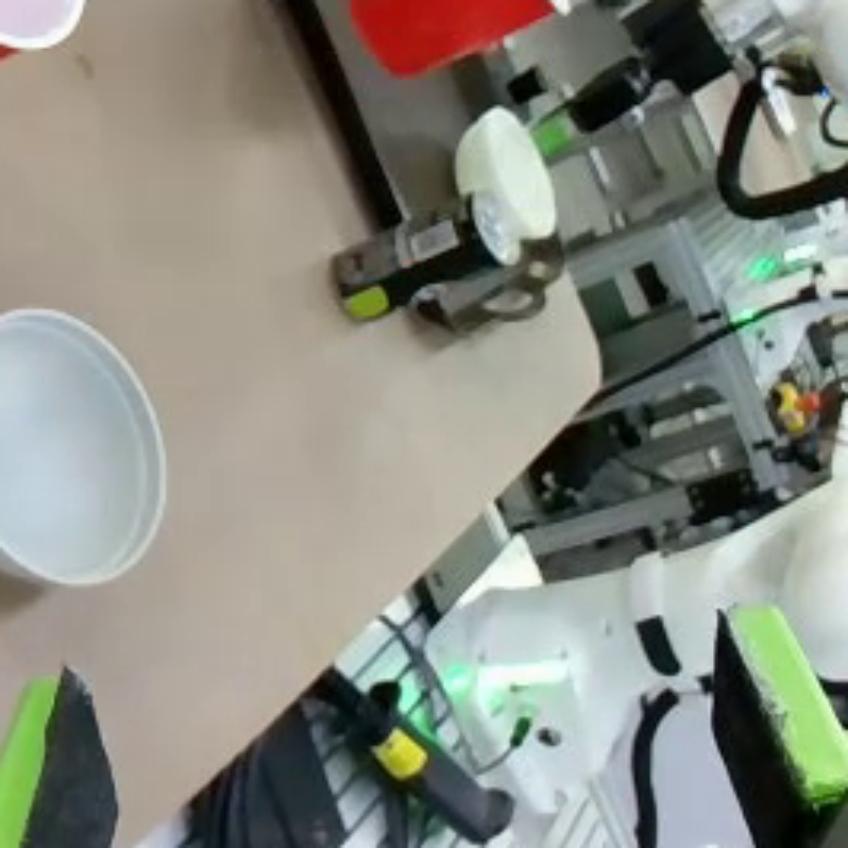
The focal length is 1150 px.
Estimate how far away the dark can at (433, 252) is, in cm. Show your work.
Real size ~ 11.9 cm
Edge pixels: (339, 289), (511, 222)
Apparent size = sqrt((511 - 339)**2 + (289 - 222)**2) = 185 px
Distance = focal length * real size / apparent size = 1150 * 11.9 / 185 = 74.0 cm
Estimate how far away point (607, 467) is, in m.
2.551
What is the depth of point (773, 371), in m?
2.293
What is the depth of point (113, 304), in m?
0.551
